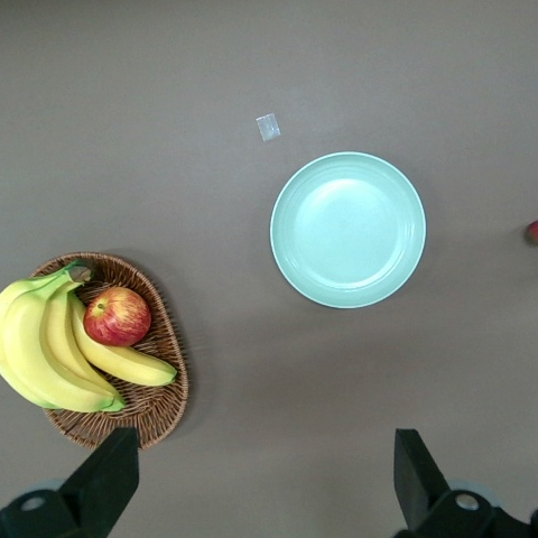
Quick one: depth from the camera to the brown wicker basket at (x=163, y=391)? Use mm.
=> approximately 588 millimeters
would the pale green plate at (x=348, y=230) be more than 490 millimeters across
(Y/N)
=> N
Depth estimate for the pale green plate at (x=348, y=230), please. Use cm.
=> approximately 57.1 centimeters
